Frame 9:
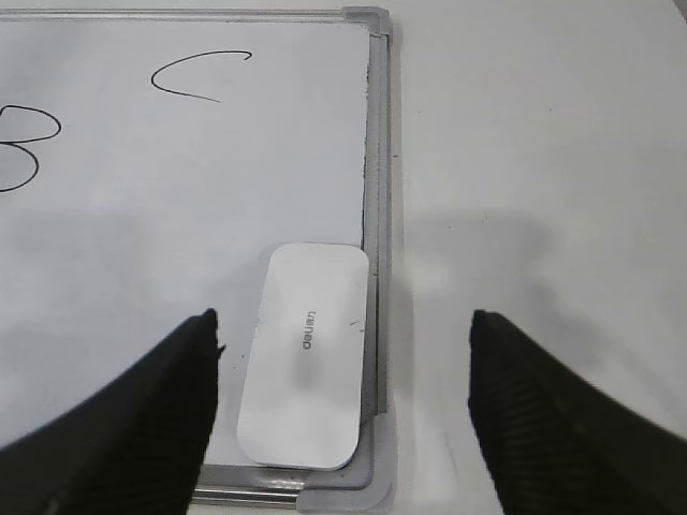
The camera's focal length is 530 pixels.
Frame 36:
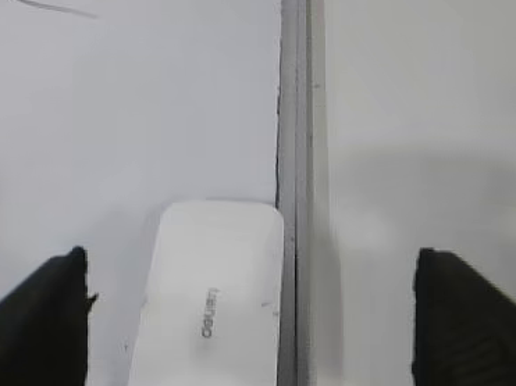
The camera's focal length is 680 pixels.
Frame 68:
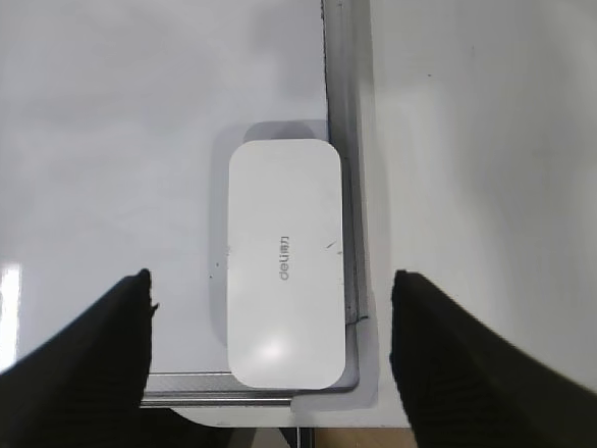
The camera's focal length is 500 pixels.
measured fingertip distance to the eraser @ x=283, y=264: 0.143 metres
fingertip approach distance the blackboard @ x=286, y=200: 0.147 metres
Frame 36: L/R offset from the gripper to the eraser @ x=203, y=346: 0.017 metres left
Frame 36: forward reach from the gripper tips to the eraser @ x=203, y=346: 0.135 metres
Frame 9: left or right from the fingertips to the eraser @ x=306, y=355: left
